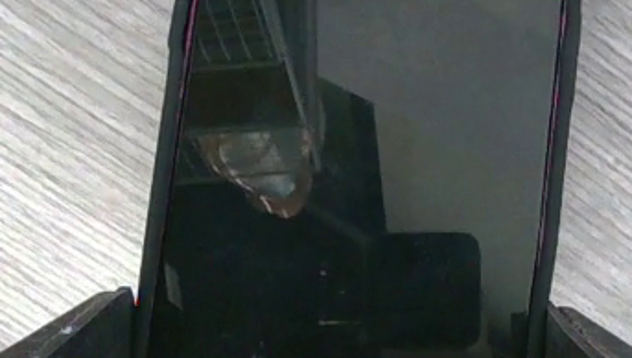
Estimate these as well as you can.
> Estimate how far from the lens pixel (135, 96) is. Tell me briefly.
Around 18.7 cm.
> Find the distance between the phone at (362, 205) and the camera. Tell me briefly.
Around 13.4 cm.
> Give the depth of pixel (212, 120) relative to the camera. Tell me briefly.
13.7 cm from the camera.
